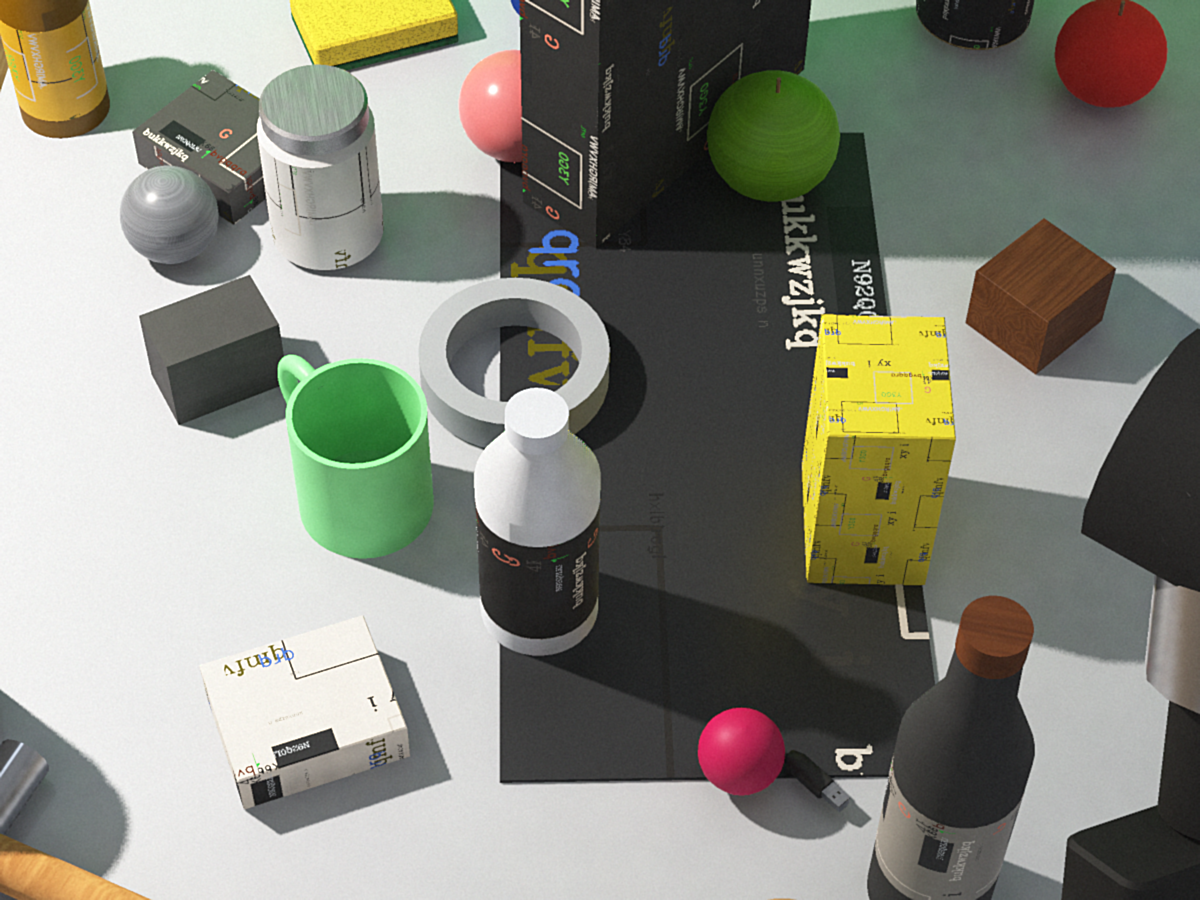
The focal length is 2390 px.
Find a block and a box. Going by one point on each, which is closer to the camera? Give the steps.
Block: pixel (1039, 295), depth ≈ 133.4 cm
Box: pixel (304, 711), depth ≈ 118.3 cm
Compare the depths: 118.3 < 133.4
Closer to the camera: box
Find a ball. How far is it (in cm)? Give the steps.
Location: (741, 751)
Edge pixels: (741, 708), (741, 795)
Size in the image = 795 - 708 = 87 px
True size ≈ 4.2 cm
Depth = focal length · true size / size in the image = 2390 · 4.2 / 87 = 115.4 cm
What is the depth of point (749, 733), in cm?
116.0
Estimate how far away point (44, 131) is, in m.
1.46
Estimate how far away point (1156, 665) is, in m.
0.83
